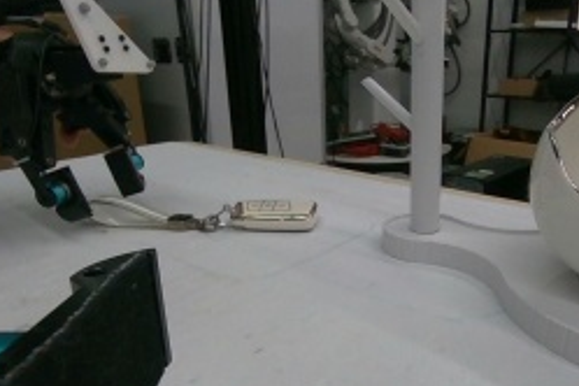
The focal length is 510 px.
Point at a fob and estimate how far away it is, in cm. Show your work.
Position in the image: (277, 215)
Endpoints: (231, 216), (315, 216)
Apparent size = 315 - 231 = 84 px
Physical size: about 6.5 cm
Depth = focal length * physical size / apparent size = 510 * 6.5 / 84 = 39.5 cm
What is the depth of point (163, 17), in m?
2.118
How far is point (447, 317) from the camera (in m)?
0.259
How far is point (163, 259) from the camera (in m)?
0.337
